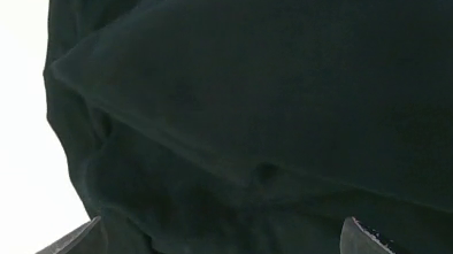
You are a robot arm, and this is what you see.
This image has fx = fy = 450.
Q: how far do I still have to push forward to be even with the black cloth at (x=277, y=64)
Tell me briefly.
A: The black cloth at (x=277, y=64): 8.3 cm.
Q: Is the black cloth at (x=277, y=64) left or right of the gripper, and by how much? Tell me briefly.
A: Around 2.5 cm to the right.
